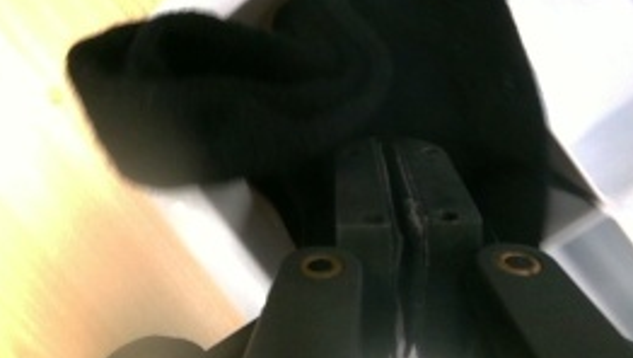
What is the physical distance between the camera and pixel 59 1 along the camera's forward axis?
0.178 metres

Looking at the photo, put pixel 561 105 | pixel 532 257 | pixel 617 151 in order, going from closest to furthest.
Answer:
1. pixel 532 257
2. pixel 617 151
3. pixel 561 105

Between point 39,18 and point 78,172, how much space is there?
5.5 centimetres

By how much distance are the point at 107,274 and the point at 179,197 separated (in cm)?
11.8

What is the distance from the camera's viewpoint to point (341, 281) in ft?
0.216

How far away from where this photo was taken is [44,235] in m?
0.197

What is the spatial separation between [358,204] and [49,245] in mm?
158

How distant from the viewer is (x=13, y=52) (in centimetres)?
18.4

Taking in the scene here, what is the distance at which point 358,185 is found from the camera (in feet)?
0.281

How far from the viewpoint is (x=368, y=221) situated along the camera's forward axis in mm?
76

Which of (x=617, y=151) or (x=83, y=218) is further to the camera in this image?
(x=83, y=218)

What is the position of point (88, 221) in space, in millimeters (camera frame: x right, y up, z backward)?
(-82, -15, -193)

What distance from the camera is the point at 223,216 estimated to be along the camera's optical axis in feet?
0.315

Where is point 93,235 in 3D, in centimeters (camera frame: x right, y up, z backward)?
(-8.0, -2.0, -19.4)

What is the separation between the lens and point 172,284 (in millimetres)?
192

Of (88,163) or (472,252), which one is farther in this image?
(88,163)

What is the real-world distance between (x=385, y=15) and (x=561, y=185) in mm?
47

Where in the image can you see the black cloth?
(312, 88)
